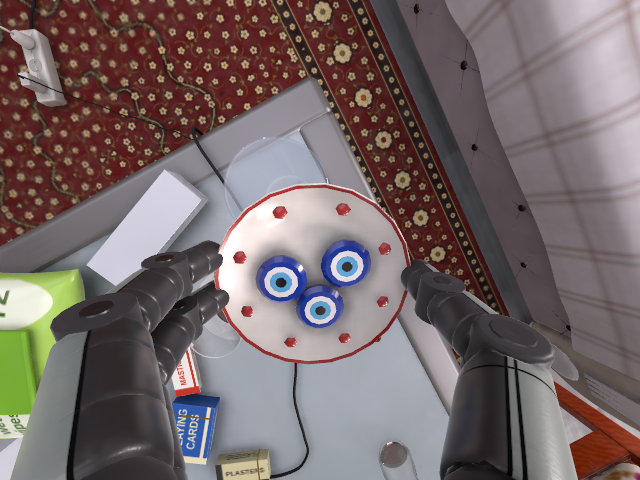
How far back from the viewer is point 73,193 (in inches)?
30.29

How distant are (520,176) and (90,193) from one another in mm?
1271

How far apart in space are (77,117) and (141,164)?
0.765 feet

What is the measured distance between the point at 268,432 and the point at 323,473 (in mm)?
115

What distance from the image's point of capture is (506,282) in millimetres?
913

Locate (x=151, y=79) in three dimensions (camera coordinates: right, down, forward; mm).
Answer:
(-541, -516, 743)

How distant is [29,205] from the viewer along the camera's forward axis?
0.77 m

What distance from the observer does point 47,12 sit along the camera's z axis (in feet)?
2.31

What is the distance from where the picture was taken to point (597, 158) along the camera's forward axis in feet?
1.35

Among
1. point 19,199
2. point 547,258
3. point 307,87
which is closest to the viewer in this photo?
point 307,87

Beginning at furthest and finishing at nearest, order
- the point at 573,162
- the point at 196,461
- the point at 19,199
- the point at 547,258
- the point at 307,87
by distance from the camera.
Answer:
the point at 19,199 → the point at 547,258 → the point at 573,162 → the point at 196,461 → the point at 307,87

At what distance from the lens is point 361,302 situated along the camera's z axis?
5.39 inches

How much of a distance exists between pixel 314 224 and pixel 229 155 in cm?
23.3

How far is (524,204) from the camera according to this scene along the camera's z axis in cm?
61.6

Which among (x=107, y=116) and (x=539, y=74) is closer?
(x=539, y=74)

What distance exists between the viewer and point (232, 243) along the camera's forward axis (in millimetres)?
115

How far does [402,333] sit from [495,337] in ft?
1.00

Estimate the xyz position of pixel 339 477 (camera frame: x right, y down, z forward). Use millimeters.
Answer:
(31, 379, 370)

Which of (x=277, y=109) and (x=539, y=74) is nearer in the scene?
(x=277, y=109)

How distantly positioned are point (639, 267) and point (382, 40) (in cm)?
88.6

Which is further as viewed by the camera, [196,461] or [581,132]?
[581,132]

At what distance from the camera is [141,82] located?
0.74m

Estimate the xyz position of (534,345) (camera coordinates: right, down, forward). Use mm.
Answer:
(63, 31, 67)
